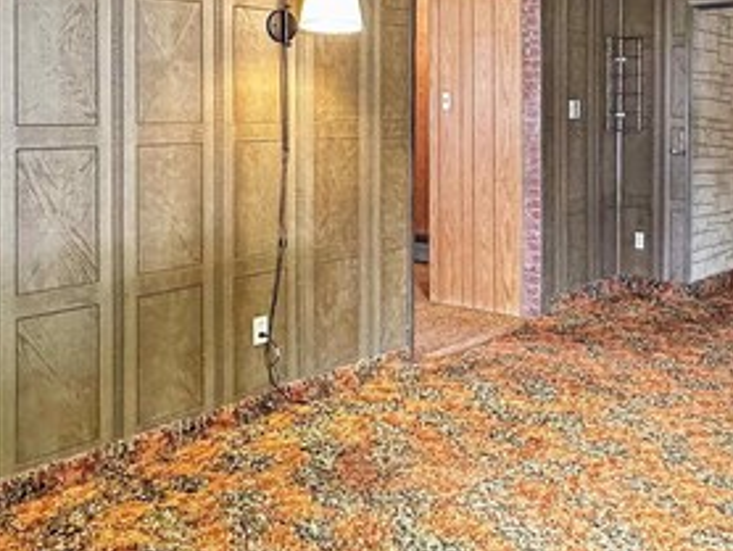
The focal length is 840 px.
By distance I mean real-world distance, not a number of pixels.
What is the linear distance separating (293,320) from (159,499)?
1.22 m

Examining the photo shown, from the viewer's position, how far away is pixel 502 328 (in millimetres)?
5388

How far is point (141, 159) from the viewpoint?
361 cm

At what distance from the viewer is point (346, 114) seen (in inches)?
169

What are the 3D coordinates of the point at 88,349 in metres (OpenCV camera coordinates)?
(-1.03, 0.26, 3.58)

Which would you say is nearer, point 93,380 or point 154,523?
point 154,523

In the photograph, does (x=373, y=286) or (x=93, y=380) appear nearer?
(x=93, y=380)

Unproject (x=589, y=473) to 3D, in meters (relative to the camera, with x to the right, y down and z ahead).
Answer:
(0.84, 0.73, 3.12)

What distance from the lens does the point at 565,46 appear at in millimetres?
5487

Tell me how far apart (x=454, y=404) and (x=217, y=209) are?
139 centimetres

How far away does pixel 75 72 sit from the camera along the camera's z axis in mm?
3395

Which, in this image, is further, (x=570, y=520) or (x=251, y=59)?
(x=251, y=59)

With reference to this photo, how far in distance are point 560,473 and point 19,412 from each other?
1.98m

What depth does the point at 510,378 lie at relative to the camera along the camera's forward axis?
4.35 metres

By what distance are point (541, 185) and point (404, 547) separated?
323 cm

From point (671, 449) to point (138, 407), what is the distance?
2160 mm

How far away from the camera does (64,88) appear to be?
3.38 meters

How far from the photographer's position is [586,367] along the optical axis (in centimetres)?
444

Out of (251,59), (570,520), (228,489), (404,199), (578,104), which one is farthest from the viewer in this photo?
(578,104)

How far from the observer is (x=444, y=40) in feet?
19.3

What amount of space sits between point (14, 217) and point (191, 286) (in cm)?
77

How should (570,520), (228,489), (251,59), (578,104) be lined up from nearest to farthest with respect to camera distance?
(570,520), (228,489), (251,59), (578,104)

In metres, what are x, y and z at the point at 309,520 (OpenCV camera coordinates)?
(-0.16, 0.79, 2.95)
